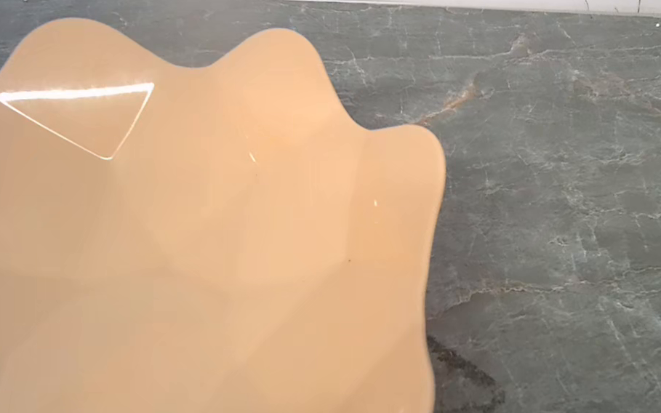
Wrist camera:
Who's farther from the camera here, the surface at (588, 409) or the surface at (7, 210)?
the surface at (7, 210)

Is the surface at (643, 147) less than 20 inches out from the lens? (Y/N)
Y

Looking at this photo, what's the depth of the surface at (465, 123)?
about 11.2 inches

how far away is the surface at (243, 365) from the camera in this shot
about 7.6 inches

